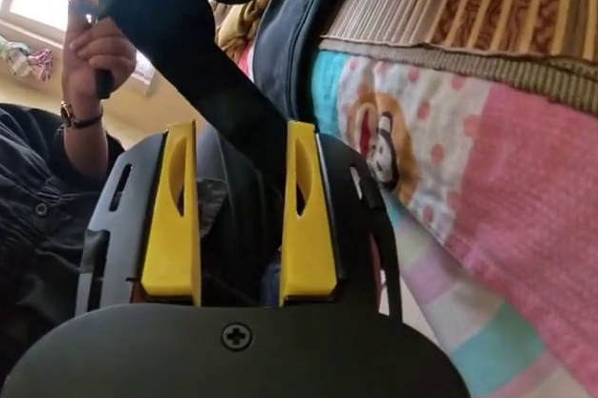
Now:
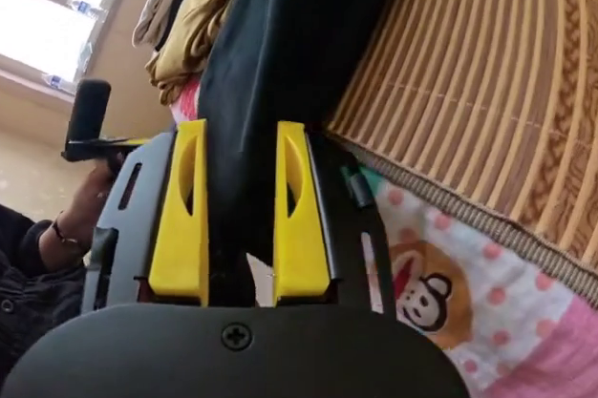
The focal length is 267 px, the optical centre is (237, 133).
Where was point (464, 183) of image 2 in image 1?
[394, 35]
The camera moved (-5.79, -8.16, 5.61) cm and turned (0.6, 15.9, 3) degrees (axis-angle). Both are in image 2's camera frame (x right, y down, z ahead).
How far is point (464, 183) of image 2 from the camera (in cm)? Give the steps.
Match in image 1: (394, 35)
Lens distortion: too large to triangulate
Depth by eye ≈ 9.7 cm
